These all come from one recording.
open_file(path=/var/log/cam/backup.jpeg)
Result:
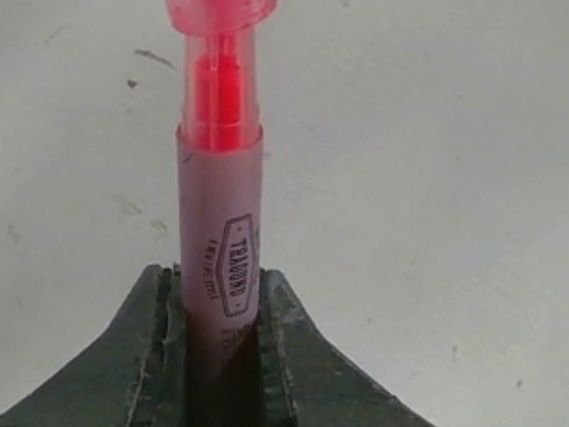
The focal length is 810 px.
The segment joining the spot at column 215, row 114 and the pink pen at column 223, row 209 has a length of 14 millimeters.
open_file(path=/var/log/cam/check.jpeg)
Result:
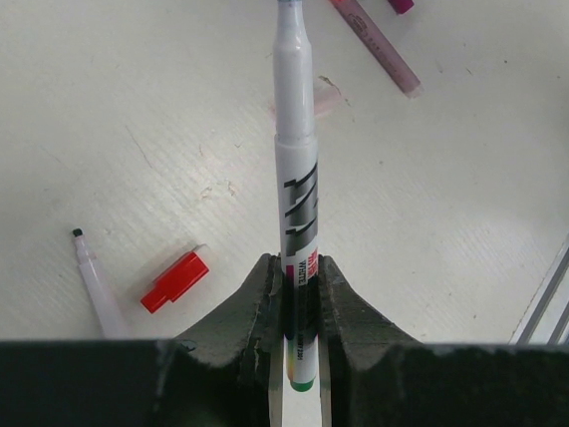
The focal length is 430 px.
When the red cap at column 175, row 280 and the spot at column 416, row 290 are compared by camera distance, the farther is the spot at column 416, row 290.
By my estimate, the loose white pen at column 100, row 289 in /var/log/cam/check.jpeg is 203 millimeters from the camera.
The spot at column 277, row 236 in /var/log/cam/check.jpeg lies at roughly 245 millimeters from the camera.
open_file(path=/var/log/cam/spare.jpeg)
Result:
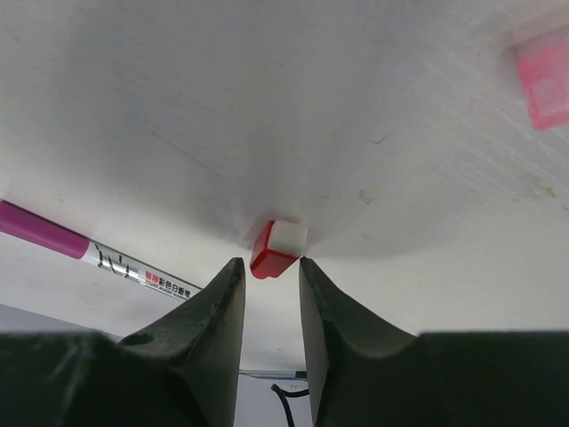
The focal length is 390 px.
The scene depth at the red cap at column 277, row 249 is 137 millimeters.
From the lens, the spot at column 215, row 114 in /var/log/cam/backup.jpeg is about 98 millimeters away.
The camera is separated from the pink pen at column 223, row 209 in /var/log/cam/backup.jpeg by 105 millimeters.
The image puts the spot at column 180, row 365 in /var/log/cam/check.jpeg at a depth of 39 millimeters.
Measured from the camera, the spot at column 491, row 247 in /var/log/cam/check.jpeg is 317 millimeters away.
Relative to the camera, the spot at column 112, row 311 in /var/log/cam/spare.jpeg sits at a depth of 353 millimeters.
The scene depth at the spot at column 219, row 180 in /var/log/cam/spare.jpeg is 115 millimeters.
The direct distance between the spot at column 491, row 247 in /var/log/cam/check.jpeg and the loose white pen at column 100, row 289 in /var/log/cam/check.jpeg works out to 267 millimeters.
